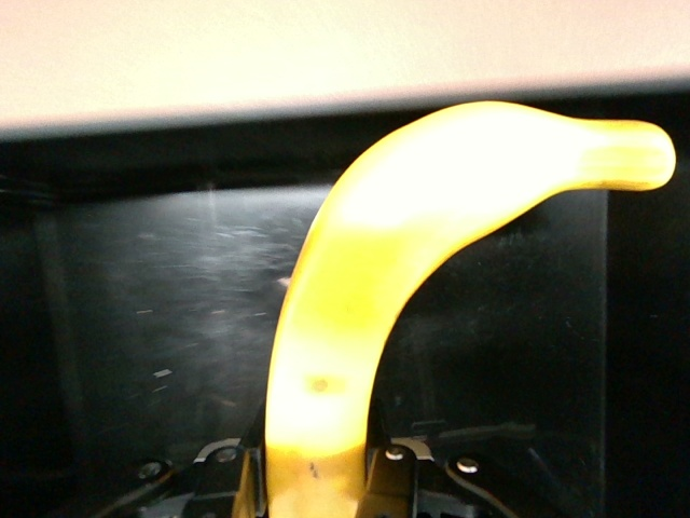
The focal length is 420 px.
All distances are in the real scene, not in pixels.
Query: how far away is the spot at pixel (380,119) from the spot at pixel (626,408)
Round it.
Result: 19cm
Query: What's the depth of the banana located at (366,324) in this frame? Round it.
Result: 11cm
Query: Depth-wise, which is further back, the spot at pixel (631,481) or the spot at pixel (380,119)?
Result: the spot at pixel (631,481)
